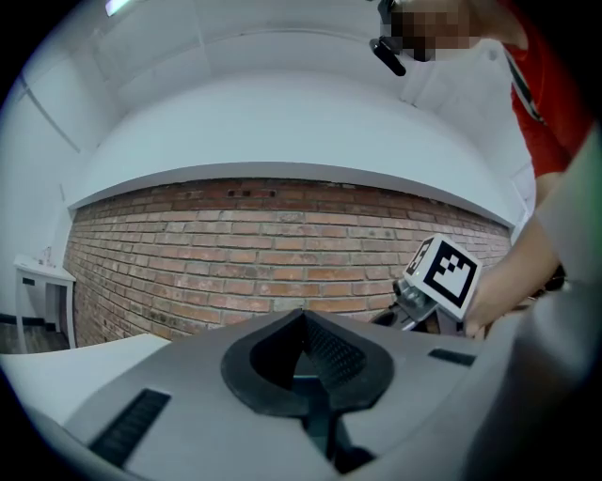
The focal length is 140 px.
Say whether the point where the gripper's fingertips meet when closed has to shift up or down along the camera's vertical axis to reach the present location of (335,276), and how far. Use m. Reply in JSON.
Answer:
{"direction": "down", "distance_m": 0.089}

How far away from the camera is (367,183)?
60.7 cm

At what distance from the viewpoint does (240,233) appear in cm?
55.3

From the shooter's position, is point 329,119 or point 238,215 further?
point 329,119

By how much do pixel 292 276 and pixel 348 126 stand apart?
82.8cm

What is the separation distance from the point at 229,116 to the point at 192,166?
41.6 cm

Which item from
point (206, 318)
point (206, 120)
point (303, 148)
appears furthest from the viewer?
point (206, 120)

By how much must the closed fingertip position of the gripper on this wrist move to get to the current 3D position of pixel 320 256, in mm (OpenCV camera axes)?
(68, 13, 439)

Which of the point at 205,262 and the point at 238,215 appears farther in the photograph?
the point at 238,215

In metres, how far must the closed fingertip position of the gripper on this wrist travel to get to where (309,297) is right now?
0.422

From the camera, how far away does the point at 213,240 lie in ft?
1.757

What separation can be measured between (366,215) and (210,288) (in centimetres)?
73.5

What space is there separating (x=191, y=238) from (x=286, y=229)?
0.421 meters

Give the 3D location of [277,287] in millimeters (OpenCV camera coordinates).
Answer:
(-84, 177, 502)

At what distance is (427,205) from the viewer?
68.8cm

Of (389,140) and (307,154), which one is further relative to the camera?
(389,140)

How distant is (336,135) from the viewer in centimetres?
59.3

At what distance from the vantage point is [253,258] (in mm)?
527

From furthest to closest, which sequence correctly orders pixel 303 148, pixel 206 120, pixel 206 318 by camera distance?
1. pixel 206 120
2. pixel 303 148
3. pixel 206 318

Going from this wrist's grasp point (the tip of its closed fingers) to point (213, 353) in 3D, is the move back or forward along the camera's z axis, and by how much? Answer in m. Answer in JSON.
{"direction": "back", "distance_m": 0.060}

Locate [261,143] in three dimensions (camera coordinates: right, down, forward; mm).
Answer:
(-172, -421, 535)

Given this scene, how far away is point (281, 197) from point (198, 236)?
40.1cm

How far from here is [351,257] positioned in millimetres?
557

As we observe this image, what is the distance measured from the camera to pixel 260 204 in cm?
59.8

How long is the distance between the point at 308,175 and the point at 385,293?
0.599m

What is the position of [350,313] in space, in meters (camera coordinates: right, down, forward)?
(0.189, 0.281, 0.491)

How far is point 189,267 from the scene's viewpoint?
0.494 meters
